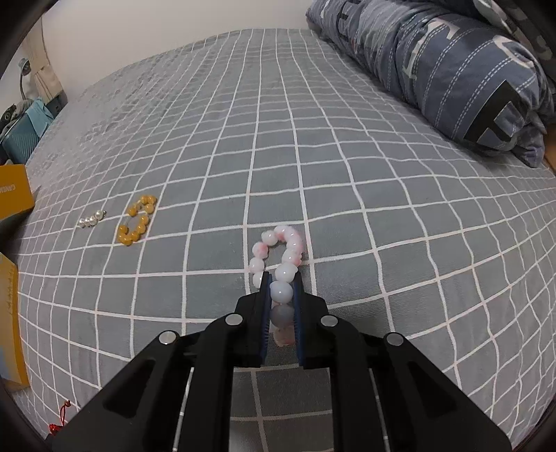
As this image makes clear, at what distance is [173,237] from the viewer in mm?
171

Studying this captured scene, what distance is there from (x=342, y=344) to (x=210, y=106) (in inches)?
16.03

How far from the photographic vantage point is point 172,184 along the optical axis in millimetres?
212

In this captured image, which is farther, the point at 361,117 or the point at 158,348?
the point at 361,117

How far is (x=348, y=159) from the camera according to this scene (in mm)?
216

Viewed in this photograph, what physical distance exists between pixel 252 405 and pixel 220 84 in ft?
1.82

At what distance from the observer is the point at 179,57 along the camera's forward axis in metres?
0.57

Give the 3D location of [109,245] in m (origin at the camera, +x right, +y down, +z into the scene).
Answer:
(-0.183, 0.020, 0.169)

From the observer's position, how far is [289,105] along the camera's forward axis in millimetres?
311

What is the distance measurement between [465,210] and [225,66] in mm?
662

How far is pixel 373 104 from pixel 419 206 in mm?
257

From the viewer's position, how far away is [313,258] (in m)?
0.15

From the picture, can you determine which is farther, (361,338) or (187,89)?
(187,89)

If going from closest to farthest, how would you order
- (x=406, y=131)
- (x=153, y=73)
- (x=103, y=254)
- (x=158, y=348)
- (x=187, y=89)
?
1. (x=158, y=348)
2. (x=103, y=254)
3. (x=406, y=131)
4. (x=187, y=89)
5. (x=153, y=73)

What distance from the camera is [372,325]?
12.5 cm

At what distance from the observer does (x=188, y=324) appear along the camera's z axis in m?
0.13

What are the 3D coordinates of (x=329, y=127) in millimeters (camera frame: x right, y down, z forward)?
(61, -134, 262)
